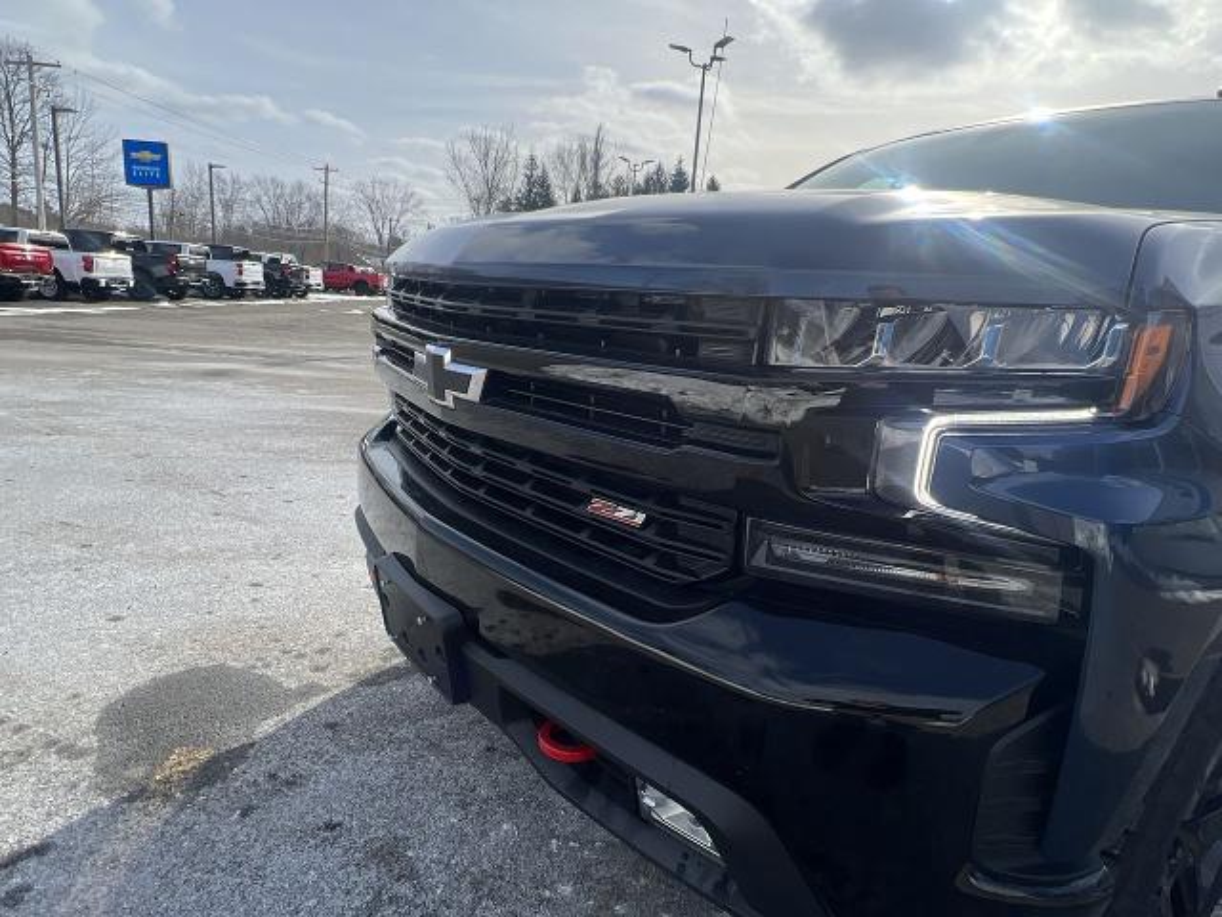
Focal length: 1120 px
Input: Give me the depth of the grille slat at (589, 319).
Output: Depth: 2.4 m.
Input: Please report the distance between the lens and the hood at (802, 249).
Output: I'd estimate 2.1 m.
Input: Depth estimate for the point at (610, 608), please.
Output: Roughly 2.3 m from the viewpoint.
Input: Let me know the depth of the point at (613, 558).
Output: That's 2.4 m.
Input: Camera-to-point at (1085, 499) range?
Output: Close to 1.9 m.
